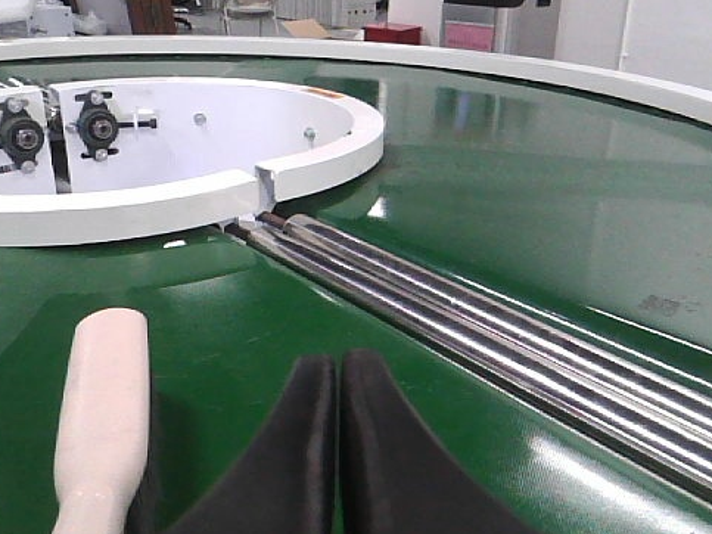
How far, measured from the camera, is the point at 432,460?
0.085m

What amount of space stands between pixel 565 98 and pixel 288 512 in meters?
1.300

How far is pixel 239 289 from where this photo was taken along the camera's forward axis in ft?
1.824

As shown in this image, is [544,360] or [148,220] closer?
[544,360]

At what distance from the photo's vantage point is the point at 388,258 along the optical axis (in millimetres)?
618

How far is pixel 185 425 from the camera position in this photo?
0.404 meters

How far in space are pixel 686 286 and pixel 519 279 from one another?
126mm

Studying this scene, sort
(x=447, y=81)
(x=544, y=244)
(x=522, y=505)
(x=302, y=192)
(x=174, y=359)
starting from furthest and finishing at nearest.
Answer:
(x=447, y=81) → (x=302, y=192) → (x=544, y=244) → (x=174, y=359) → (x=522, y=505)

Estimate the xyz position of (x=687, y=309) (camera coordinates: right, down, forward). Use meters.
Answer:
(0.242, 0.030, 0.549)

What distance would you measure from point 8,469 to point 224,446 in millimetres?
107

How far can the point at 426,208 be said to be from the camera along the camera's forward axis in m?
0.736

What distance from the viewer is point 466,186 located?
80.4 cm

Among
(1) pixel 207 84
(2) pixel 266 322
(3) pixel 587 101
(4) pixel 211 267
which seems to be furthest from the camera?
(3) pixel 587 101

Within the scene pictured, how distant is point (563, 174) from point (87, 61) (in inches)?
44.80

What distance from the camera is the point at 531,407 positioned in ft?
1.416

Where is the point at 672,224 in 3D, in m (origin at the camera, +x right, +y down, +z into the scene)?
(0.301, -0.041, 0.706)

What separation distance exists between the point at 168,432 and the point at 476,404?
175mm

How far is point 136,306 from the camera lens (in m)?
0.529

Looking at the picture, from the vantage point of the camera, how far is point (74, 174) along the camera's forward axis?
1.108 metres

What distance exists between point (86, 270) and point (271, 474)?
0.537 m

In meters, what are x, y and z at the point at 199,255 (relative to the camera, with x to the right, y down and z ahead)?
(-0.132, -0.009, 0.613)

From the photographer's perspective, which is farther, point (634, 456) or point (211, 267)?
point (211, 267)

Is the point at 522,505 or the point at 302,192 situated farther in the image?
the point at 302,192
